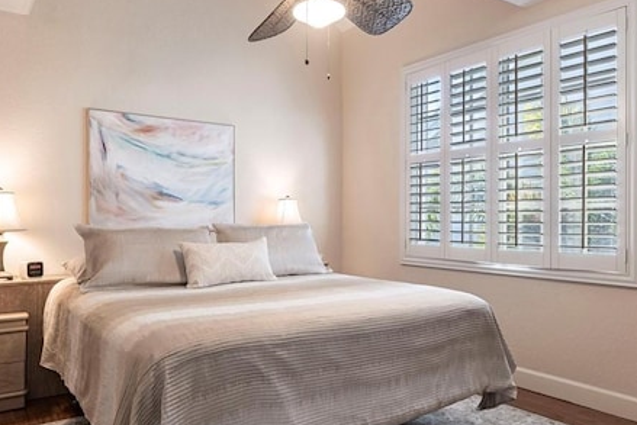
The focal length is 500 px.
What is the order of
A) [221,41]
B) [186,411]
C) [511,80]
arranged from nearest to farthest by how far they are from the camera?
[186,411]
[511,80]
[221,41]

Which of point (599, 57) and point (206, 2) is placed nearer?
point (599, 57)

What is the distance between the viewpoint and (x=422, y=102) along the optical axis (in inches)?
169

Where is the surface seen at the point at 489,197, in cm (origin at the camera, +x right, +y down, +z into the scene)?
(124, -10, 373)

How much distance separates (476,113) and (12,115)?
10.8 feet

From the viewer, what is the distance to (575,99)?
326cm

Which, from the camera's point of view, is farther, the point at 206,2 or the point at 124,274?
the point at 206,2

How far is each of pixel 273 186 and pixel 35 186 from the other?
198 centimetres

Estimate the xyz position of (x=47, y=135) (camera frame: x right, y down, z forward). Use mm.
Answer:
(-1910, -541, 3434)

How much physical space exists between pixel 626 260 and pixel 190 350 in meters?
2.62

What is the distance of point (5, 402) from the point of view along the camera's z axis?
9.42 ft

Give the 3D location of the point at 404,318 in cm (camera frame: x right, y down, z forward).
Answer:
(39, 48, 229)

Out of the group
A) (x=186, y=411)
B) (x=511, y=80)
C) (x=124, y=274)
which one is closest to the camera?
(x=186, y=411)

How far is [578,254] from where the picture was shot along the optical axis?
3.25m

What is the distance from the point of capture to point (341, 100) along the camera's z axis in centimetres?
515

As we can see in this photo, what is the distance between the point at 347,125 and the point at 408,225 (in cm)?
129

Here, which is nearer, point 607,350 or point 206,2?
point 607,350

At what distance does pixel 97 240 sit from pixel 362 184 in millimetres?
2639

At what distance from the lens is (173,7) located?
402cm

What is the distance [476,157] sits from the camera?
3833 mm

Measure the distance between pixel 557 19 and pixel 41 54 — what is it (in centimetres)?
347

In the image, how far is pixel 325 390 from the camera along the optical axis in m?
1.96

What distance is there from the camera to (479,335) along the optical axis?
2580 millimetres
